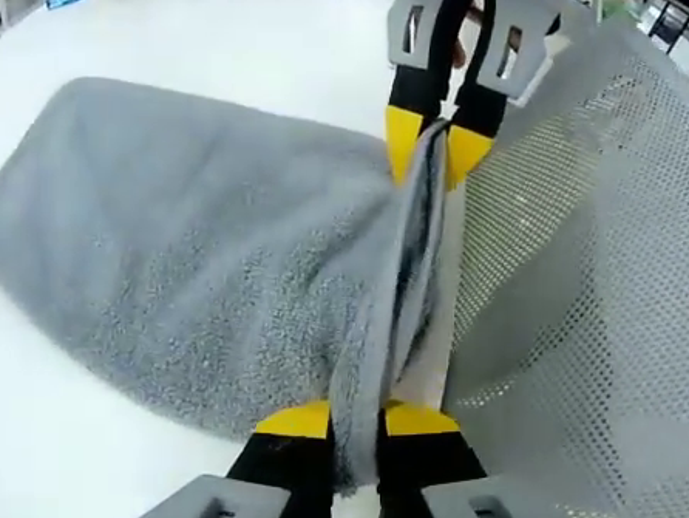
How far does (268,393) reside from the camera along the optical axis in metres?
0.119

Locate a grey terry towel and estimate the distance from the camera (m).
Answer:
(195,248), 0.149 m

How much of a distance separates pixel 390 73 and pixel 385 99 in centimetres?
4.9

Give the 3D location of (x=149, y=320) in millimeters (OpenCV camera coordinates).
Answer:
(-90, 28, 129)

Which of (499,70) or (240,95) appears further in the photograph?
(240,95)

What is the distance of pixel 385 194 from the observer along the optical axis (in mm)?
166

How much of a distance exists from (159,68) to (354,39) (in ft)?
0.675

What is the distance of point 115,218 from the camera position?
147 mm

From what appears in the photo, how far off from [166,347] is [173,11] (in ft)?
1.484

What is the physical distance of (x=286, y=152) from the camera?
0.604ft

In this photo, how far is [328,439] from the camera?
8.2 cm

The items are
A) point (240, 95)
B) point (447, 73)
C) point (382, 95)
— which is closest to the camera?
point (447, 73)

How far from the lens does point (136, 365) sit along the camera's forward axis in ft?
0.389

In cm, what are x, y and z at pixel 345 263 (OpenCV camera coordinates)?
(0.0, 0.2, 14.4)

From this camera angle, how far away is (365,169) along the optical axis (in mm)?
176

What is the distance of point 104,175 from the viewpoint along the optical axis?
15.8cm

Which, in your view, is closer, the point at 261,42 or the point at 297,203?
the point at 297,203

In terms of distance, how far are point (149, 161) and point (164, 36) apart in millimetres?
241
